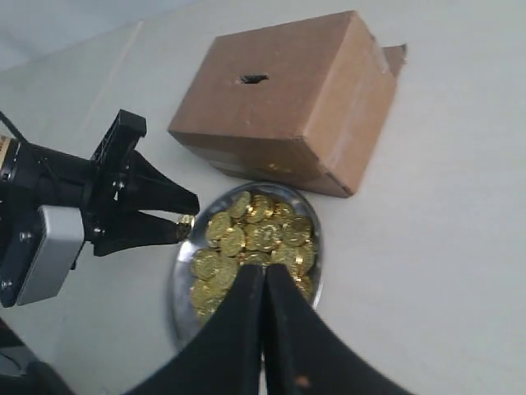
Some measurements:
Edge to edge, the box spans 21.5cm.
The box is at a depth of 35.2cm.
